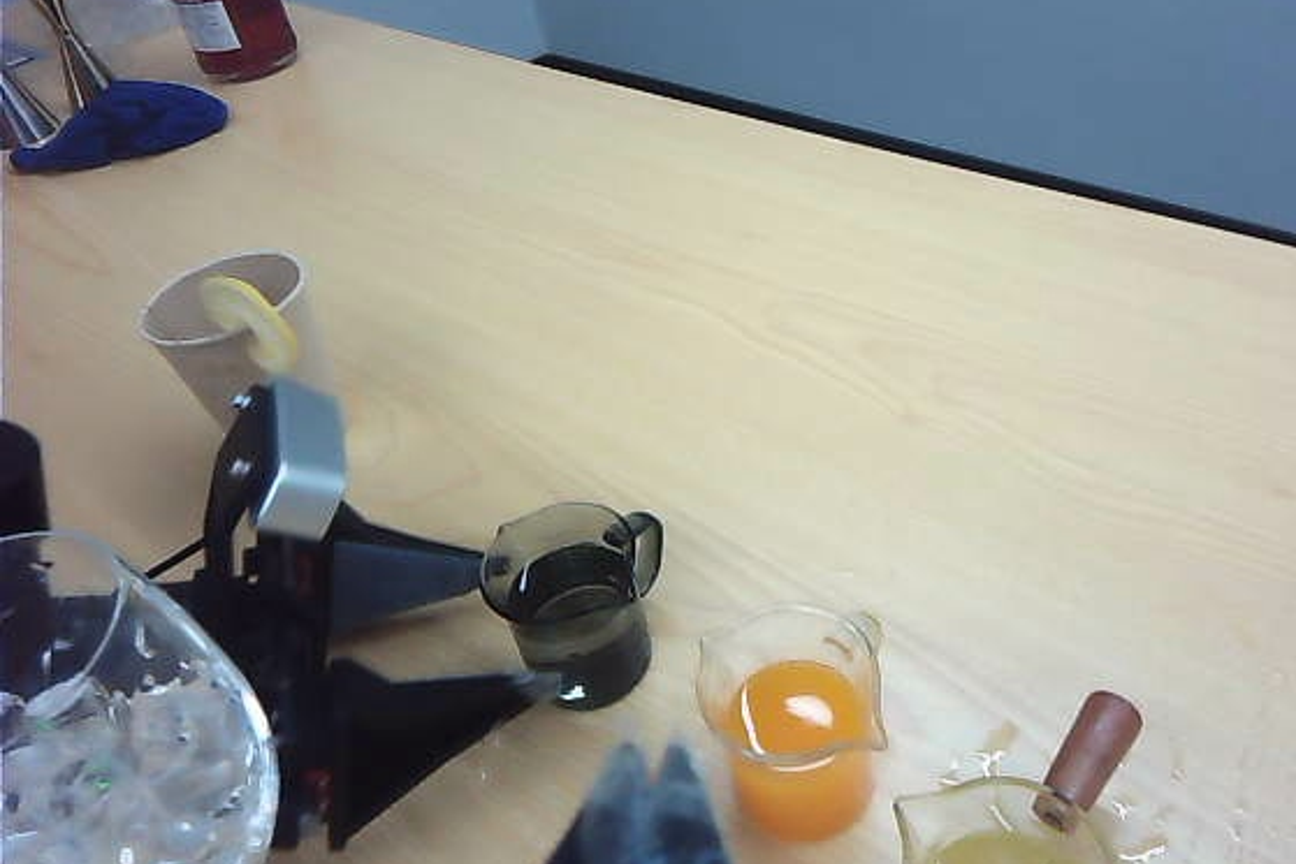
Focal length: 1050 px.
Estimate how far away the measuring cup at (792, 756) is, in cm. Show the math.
Actual size ≈ 7.7 cm
Edges: (785, 605), (796, 839)
Apparent size = sqrt((796 - 785)^2 + (839 - 605)^2) = 234 px
Depth = focal length * actual size / apparent size = 1050 * 7.7 / 234 = 34.6 cm
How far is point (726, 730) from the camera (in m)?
0.348
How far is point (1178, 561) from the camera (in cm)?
43.9
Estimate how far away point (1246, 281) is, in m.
0.581
